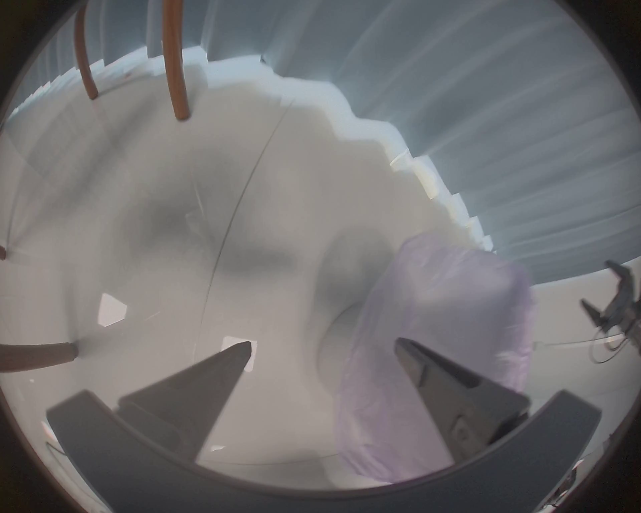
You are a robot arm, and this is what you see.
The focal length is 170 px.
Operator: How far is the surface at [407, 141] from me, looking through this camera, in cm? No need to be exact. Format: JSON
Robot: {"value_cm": 40}
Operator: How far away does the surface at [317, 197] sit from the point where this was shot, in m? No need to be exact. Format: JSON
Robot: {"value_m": 0.29}
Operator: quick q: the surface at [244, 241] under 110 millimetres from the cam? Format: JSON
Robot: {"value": false}
